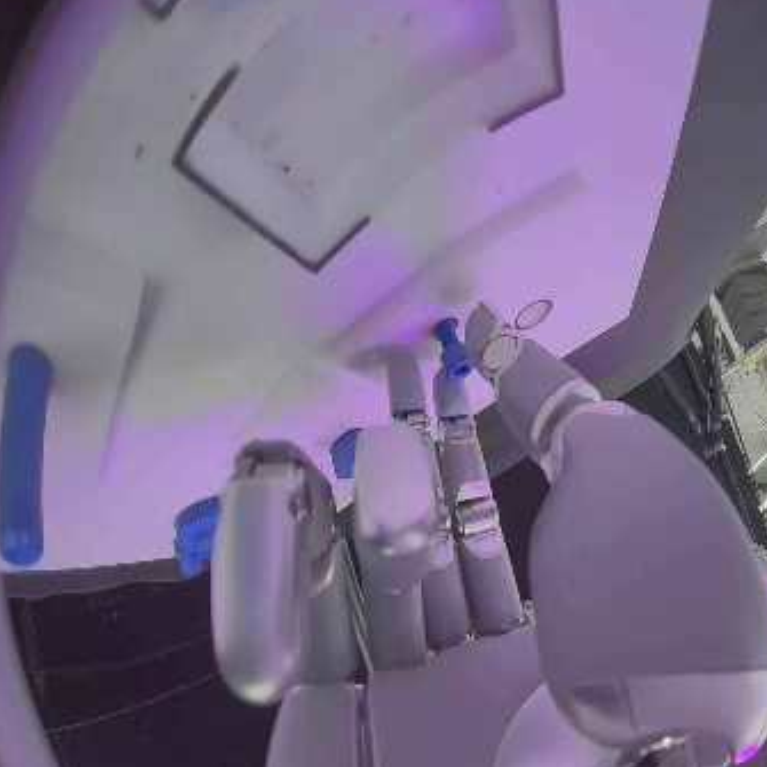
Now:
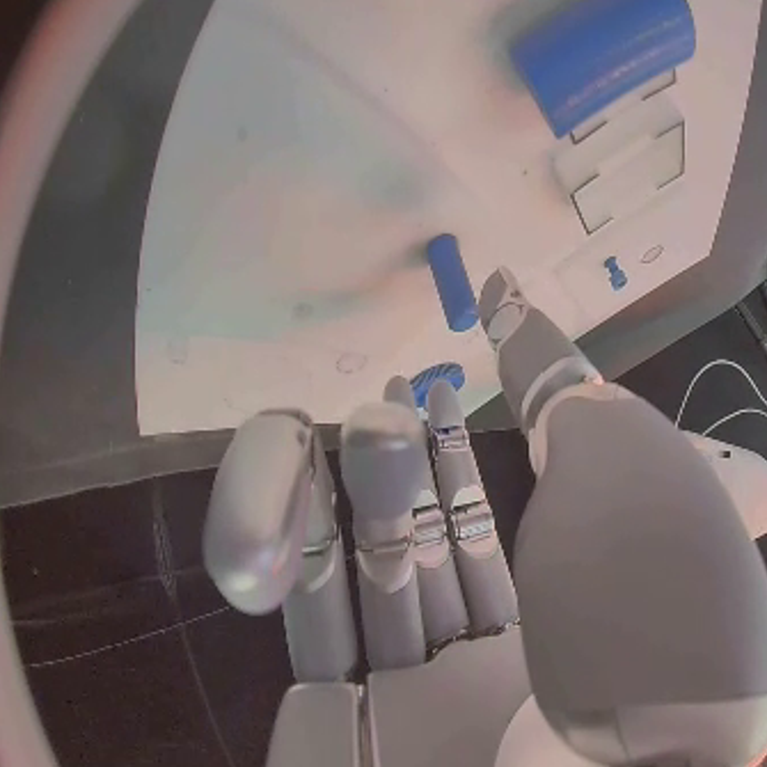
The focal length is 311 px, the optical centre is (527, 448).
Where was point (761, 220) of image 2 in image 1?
[697, 269]
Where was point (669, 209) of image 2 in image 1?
[557, 229]
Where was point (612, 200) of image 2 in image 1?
[361, 172]
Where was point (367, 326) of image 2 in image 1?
[62, 467]
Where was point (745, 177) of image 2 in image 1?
[689, 190]
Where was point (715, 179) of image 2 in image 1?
[643, 181]
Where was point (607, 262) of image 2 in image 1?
[441, 331]
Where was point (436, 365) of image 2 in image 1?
[211, 497]
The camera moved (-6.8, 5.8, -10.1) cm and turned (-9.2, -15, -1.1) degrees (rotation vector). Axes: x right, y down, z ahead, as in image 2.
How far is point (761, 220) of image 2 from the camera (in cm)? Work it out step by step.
Same point in image 1: (697, 269)
Lens distortion: too large to triangulate
Depth by eye ≈ 26.9 cm
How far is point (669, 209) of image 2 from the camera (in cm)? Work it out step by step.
Same point in image 1: (557, 229)
Lens distortion: too large to triangulate
Depth by eye ≈ 19.8 cm
